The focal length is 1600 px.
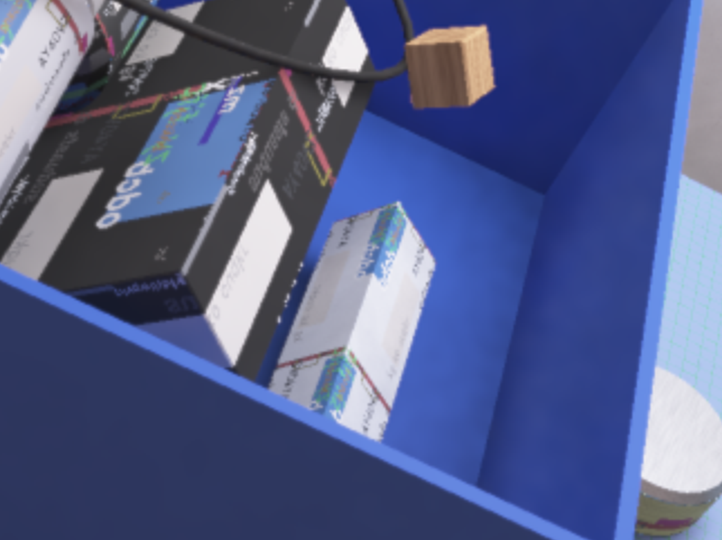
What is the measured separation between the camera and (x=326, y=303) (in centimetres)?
73.1

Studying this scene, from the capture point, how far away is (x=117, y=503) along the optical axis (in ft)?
1.786

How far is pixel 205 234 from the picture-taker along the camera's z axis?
56.0 centimetres

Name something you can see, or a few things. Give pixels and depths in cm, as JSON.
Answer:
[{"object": "block", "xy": [449, 68], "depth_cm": 73.6}]

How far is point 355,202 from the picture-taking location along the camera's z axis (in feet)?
2.771

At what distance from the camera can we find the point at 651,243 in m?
0.640

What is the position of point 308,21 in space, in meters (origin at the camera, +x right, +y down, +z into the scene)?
(-0.022, -0.105, 0.671)

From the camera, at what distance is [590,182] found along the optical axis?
80.6 cm

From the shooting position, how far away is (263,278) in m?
0.596

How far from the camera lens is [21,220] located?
619mm
